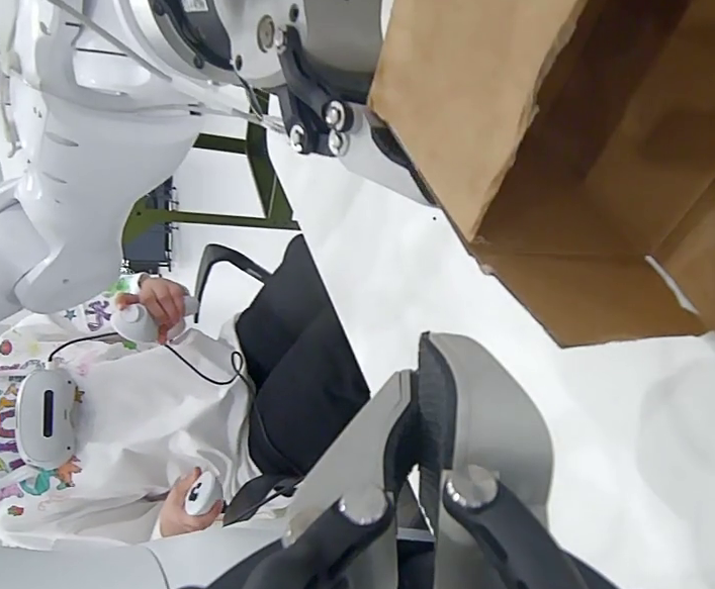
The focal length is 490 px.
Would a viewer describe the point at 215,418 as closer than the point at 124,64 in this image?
No

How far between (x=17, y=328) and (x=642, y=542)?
3.285 feet

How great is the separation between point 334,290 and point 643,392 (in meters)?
0.343

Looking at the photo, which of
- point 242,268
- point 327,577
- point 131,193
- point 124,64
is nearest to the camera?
point 327,577

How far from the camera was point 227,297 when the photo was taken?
1.126 metres

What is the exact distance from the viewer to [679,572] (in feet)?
0.468

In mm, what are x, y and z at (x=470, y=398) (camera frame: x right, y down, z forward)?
(22, 19, 91)

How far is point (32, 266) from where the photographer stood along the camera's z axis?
0.443 meters

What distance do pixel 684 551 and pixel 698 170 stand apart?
13.1 cm

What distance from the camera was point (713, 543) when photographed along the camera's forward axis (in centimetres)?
13.1

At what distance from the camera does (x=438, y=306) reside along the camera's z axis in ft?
0.980

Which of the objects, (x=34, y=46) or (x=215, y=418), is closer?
(x=34, y=46)

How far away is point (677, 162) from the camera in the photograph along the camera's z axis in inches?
5.70

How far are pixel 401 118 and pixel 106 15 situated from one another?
18.9cm

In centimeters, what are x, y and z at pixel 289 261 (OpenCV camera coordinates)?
(-11.0, -6.1, 86.8)

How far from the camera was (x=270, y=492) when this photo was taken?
793mm

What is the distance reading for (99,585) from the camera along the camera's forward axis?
0.372 metres

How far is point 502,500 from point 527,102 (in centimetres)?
8.2

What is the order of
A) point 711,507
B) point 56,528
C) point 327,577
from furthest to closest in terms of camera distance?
point 56,528
point 711,507
point 327,577

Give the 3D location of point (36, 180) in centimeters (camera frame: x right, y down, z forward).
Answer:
(-21.9, -7.9, 37.4)

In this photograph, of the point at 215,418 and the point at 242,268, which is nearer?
the point at 215,418

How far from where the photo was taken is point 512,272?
0.414ft

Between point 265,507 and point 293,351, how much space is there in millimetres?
263
